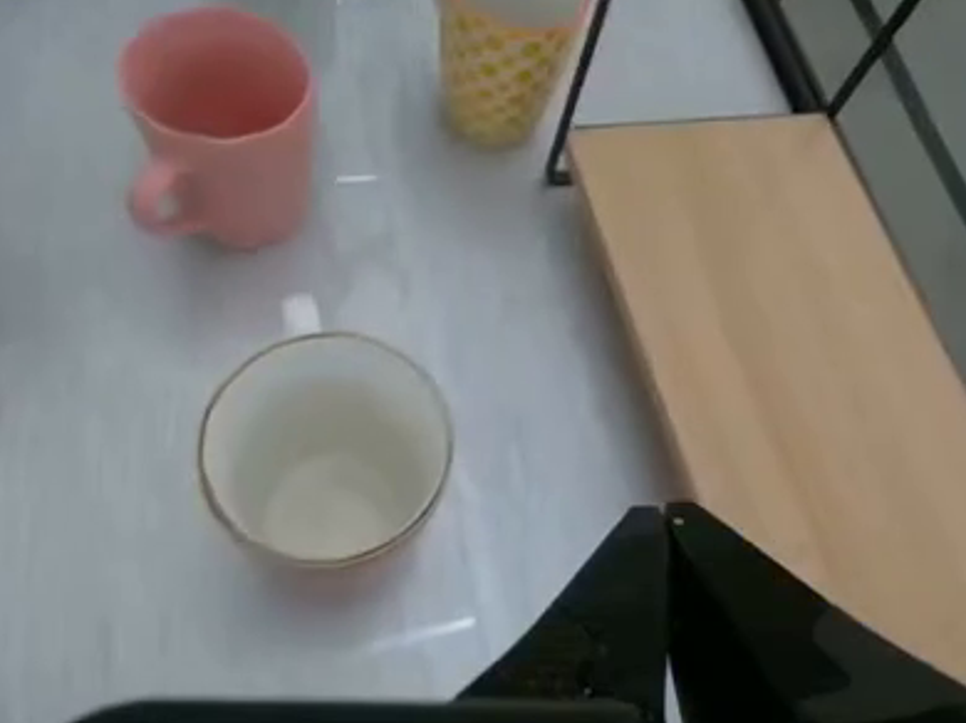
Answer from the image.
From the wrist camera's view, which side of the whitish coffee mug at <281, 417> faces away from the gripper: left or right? left
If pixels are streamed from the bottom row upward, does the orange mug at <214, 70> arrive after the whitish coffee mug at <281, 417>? yes
